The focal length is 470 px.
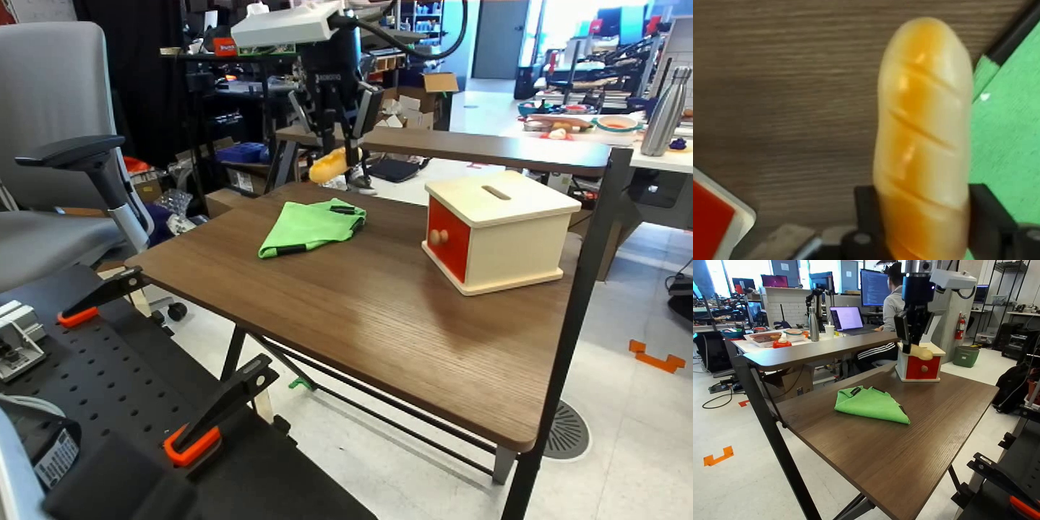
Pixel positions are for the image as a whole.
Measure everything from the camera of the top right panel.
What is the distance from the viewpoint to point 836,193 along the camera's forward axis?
0.335m

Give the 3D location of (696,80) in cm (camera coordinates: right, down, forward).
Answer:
(-11.3, -3.3, 31.1)

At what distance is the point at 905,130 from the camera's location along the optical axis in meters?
0.142

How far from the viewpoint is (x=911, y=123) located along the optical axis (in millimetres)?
141

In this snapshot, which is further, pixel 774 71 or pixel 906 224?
pixel 774 71

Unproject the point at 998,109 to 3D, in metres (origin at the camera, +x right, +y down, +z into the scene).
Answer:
(0.086, -0.013, 0.312)

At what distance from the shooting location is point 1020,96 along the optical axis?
0.309 metres

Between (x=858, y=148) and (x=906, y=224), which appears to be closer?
(x=906, y=224)

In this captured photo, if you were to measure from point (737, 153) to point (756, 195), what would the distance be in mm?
34

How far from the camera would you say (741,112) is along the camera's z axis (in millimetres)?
317

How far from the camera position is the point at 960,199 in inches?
5.76

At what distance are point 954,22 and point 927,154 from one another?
17.9 cm

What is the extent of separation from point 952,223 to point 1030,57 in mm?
190

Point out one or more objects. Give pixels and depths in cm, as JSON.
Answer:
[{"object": "table", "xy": [771, 19], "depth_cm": 30.0}]

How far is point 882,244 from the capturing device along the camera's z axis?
119 mm

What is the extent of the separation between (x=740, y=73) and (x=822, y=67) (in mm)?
54

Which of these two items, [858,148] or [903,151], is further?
[858,148]

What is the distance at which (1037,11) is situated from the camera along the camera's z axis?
0.962 feet
